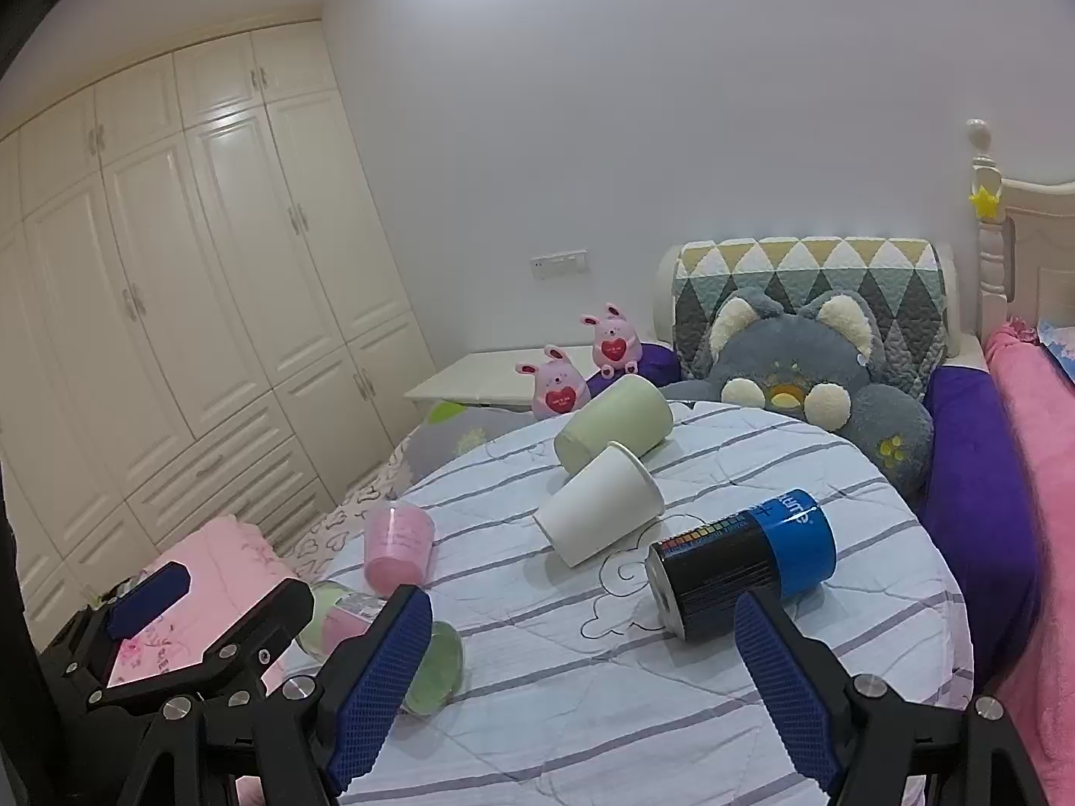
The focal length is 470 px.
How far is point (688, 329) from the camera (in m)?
1.086
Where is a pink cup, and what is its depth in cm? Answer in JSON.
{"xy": [397, 528], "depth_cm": 38.8}
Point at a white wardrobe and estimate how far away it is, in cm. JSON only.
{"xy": [202, 339], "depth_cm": 131.8}
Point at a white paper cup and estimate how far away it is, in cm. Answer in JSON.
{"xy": [612, 496], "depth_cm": 35.1}
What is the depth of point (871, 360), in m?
0.771
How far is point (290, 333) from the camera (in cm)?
162.2
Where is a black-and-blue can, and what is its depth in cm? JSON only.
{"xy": [777, 545], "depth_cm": 25.5}
